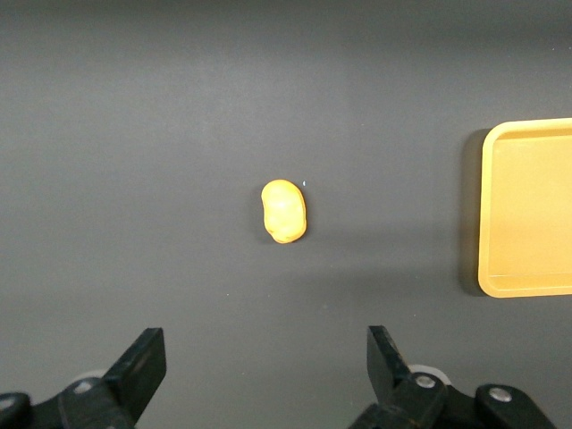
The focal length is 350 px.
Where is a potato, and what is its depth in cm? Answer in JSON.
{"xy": [283, 210], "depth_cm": 49.4}
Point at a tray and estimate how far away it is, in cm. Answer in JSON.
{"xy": [527, 206], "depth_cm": 53.0}
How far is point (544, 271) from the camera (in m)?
0.547
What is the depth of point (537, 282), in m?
0.542
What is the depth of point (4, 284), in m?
0.573
